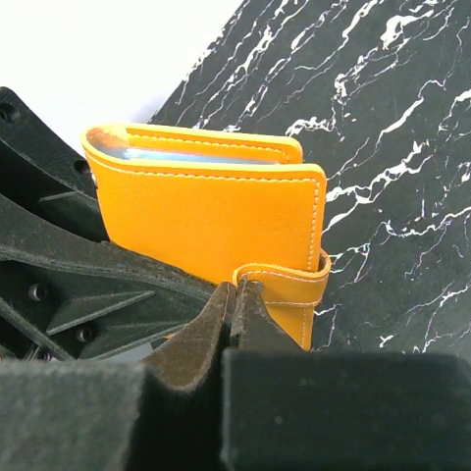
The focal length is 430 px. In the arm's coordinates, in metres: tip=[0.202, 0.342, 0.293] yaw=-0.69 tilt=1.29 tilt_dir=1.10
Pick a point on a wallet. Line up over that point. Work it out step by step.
Wallet: at (210, 195)
Where the gripper would land: (444, 348)
Offset right in the image ≈ 0.012 m (as if seen from straight overhead; perspective puts the point's pixel left of the landing spot)
Offset up in the image ≈ 0.023 m
Image right, in the arm's axes = (cos(yaw), sin(yaw)) = (cos(-0.69), sin(-0.69)) = (0.771, -0.637)
Image up, in the arm's axes = (-sin(yaw), cos(yaw)) = (0.637, 0.771)
Move = offset right * image right + offset up * image up = 0.012 * (0.771, -0.637) + 0.023 * (0.637, 0.771) = (0.024, 0.010) m
New position = tip + move = (0.202, 0.342) + (0.024, 0.010) = (0.226, 0.352) m
Distance to move = sqrt(0.024^2 + 0.010^2) = 0.026 m
Lined up already (within 0.02 m)? 0.026 >= 0.02, so no
